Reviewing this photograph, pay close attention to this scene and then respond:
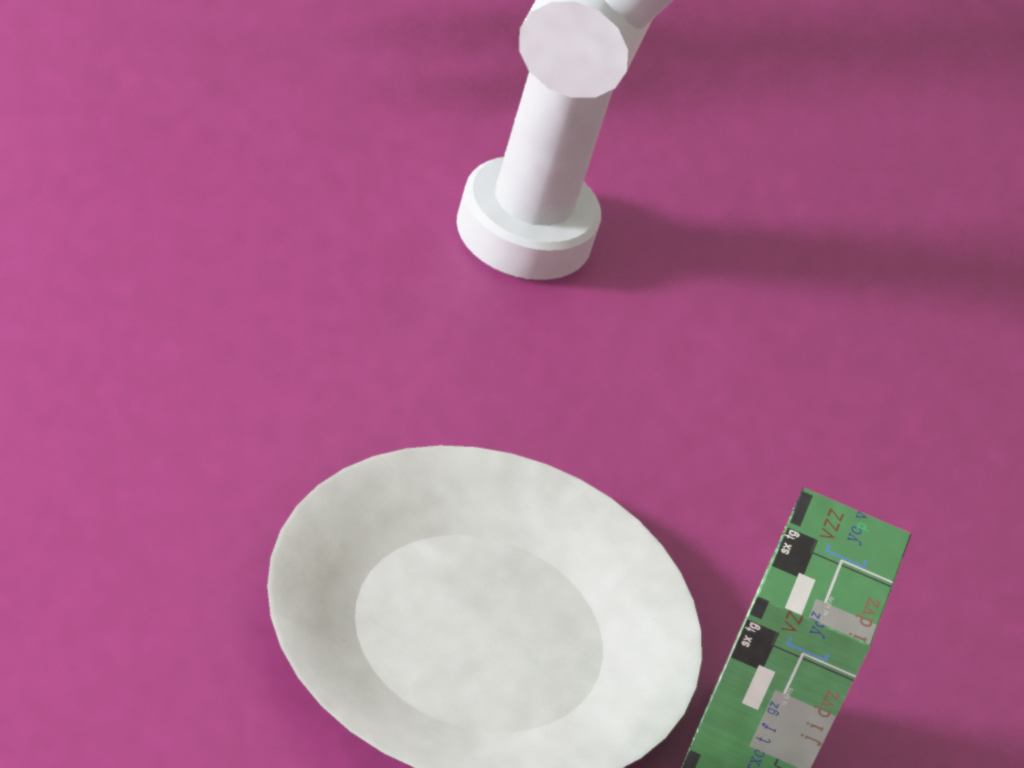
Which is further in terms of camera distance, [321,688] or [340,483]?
[340,483]

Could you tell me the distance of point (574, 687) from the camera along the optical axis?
1.62m

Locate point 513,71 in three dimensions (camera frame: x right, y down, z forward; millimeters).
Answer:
(1, -228, 2027)

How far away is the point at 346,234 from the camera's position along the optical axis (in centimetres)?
186.0

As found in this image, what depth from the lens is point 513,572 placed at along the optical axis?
167.3 centimetres

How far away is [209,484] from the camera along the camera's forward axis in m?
1.67

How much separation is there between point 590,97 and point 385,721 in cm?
44.0

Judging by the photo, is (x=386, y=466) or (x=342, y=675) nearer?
(x=342, y=675)

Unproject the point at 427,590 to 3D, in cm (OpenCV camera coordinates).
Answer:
(-5.0, 12.3, 164.7)

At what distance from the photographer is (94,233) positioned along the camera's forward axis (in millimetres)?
1806

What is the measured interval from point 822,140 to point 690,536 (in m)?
0.44

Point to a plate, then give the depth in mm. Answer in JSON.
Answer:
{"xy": [483, 613], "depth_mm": 1644}

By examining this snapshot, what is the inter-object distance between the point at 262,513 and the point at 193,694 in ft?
0.48

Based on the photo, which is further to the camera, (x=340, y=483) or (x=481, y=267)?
(x=481, y=267)

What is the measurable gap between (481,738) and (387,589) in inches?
4.64

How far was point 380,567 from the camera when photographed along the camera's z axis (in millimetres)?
1652

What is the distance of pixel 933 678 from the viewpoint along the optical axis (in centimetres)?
169.5

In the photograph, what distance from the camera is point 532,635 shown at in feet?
5.38
